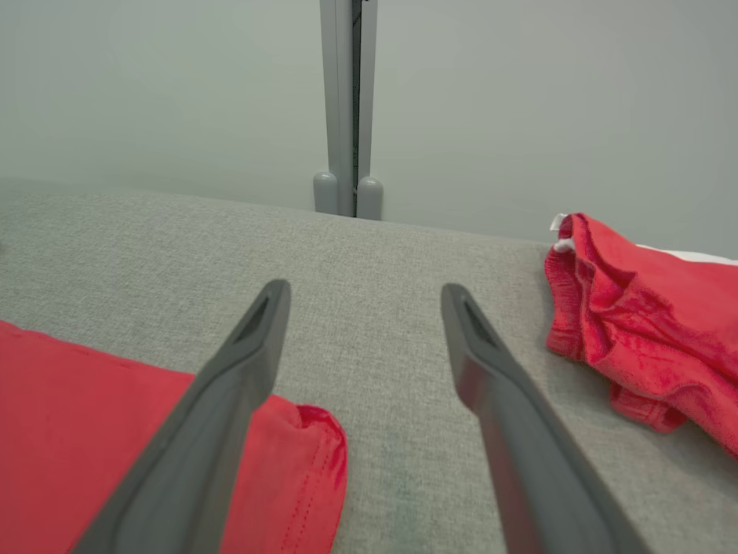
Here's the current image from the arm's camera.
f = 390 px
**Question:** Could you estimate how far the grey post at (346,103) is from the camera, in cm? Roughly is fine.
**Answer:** About 52 cm.

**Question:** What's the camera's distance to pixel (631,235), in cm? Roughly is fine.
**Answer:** About 56 cm.

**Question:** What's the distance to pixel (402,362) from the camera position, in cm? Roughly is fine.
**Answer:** About 21 cm.

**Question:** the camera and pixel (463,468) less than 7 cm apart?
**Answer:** Nope.

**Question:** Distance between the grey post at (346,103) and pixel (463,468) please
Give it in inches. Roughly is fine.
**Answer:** About 19 in.

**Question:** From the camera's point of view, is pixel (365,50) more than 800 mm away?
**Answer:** Nope.

